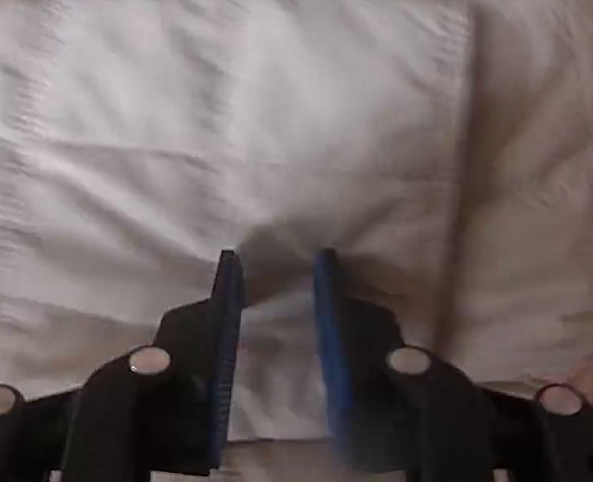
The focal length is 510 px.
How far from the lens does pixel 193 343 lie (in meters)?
0.088

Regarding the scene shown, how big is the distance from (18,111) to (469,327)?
0.160 metres

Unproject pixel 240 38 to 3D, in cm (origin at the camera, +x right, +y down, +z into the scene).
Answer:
(-1.7, -6.1, 14.1)

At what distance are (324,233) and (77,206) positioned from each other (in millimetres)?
77

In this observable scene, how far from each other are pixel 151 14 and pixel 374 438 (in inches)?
5.54

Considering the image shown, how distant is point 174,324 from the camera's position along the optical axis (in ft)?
0.307

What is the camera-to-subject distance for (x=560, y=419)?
0.229 ft

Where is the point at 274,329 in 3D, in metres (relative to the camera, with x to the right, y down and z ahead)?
(-0.006, 0.024, 0.134)

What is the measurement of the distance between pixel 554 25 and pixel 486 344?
0.325 feet

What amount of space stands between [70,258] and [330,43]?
103 millimetres

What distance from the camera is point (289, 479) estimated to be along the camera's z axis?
0.133 meters

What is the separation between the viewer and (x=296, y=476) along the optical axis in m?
0.132

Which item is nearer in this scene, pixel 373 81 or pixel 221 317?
pixel 221 317

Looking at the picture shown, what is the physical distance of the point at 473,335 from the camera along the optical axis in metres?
0.129

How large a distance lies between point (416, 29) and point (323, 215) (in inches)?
2.41

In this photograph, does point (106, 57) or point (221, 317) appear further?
point (106, 57)

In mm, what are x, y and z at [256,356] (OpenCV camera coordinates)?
(-11, 32, 134)

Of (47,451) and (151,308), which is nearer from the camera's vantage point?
(47,451)

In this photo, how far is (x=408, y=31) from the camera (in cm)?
13.5

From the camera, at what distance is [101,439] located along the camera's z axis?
63mm

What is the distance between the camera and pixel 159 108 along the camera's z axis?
0.143 m
